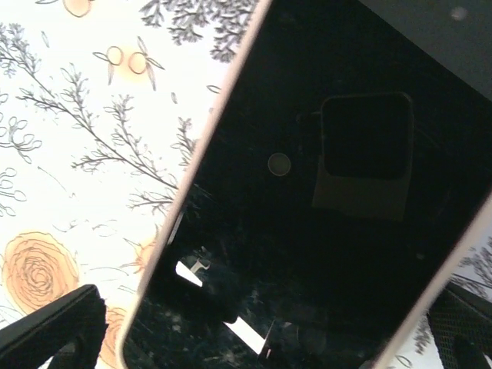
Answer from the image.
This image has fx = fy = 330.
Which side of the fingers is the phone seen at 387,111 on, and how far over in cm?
Right: 2.9 cm.
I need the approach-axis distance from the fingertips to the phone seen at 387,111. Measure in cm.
1.3 cm.
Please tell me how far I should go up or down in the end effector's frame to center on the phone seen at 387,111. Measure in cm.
Up: 5.3 cm.
